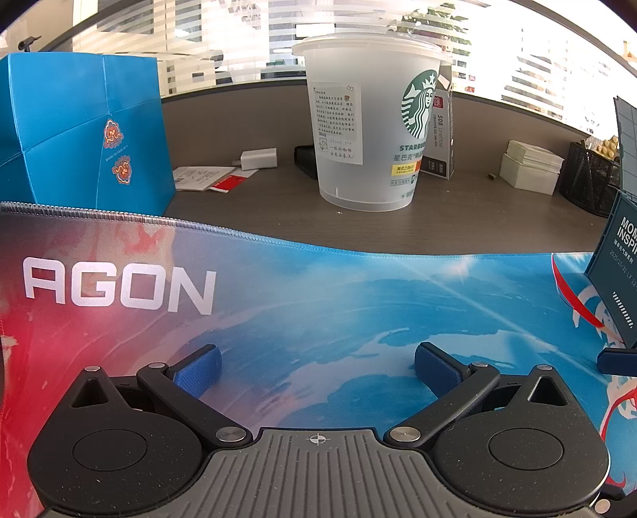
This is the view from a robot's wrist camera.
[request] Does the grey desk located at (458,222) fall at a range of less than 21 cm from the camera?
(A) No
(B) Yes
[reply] A
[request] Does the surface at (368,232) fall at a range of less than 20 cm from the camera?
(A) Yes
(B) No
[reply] B
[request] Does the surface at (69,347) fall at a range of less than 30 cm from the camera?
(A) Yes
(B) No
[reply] A
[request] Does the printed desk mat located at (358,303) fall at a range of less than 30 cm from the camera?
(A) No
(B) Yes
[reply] B
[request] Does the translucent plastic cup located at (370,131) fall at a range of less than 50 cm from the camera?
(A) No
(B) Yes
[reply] B
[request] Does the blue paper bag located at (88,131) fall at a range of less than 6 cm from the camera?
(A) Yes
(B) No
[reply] B
